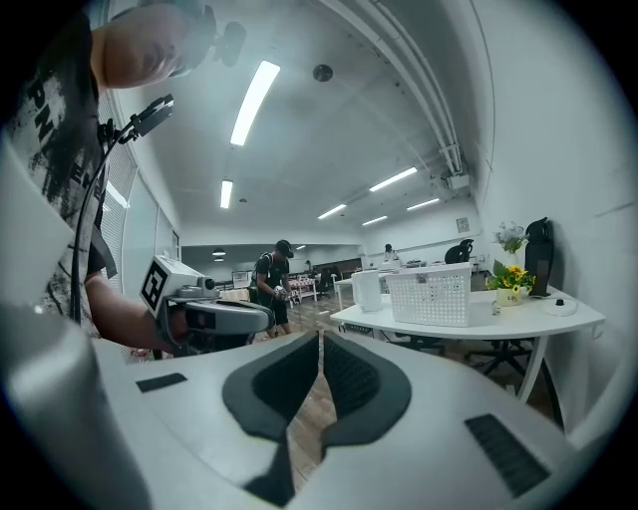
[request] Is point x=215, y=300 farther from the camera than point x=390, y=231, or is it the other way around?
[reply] point x=390, y=231
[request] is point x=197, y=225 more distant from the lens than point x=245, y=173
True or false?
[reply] true
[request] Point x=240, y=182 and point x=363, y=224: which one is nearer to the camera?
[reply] point x=240, y=182
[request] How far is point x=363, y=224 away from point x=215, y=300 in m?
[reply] roughly 6.90 metres
